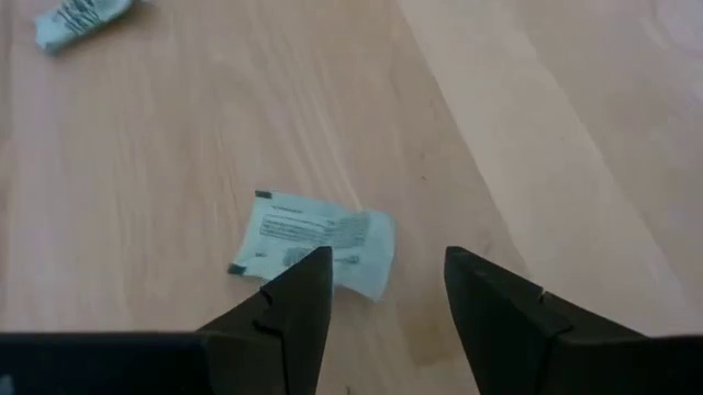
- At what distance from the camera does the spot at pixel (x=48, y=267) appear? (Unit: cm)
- About 13.8 cm.
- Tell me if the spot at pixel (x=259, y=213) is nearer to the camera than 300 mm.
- Yes.
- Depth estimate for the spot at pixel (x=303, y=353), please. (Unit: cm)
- Somewhere near 7.2 cm.
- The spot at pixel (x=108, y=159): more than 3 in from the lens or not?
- Yes.
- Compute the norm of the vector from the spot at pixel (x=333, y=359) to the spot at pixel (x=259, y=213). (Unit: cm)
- Approximately 6.0 cm.
